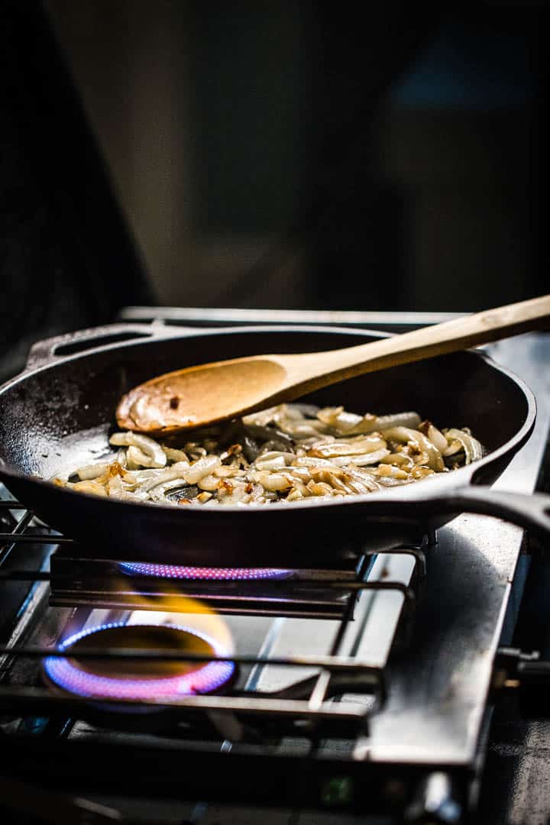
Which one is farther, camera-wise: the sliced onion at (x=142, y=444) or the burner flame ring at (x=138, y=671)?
The farther one is the sliced onion.
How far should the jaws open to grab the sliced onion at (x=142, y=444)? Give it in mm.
It measures about 8 millimeters.
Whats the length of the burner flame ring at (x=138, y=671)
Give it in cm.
9.3 centimeters, roughly.
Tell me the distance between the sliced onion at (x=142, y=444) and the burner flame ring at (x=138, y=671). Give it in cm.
It's about 16.6 centimeters.
